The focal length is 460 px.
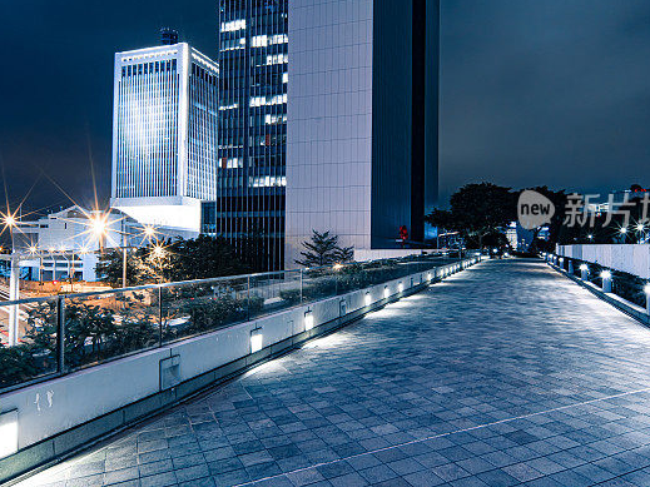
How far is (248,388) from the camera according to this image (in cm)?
717

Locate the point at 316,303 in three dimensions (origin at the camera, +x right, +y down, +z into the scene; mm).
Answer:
(-256, 1441, 11366)

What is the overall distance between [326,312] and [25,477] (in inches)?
321

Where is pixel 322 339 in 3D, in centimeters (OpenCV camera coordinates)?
(-10, 225, 1107)

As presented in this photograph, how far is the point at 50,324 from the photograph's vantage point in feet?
16.5

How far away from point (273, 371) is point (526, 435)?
4144mm

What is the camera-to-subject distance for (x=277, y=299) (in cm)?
987

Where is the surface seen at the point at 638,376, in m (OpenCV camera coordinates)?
(5.19, 2.18, 8.23)

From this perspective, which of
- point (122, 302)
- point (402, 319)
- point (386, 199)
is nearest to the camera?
point (122, 302)

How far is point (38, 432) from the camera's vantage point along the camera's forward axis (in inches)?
178

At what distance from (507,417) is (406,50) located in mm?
73710

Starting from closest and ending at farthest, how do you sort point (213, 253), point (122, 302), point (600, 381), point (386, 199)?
point (122, 302) → point (600, 381) → point (213, 253) → point (386, 199)

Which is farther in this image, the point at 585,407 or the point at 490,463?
the point at 585,407

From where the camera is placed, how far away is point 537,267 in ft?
151

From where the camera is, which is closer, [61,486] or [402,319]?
[61,486]

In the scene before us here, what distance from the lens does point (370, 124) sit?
5335 centimetres

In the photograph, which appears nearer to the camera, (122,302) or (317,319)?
(122,302)

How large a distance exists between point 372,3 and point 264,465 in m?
56.4

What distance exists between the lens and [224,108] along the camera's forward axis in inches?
2884

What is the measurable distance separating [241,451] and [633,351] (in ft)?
29.1

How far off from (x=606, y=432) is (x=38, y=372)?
6.43 meters

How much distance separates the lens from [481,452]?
5.12 metres

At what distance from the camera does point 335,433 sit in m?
5.51
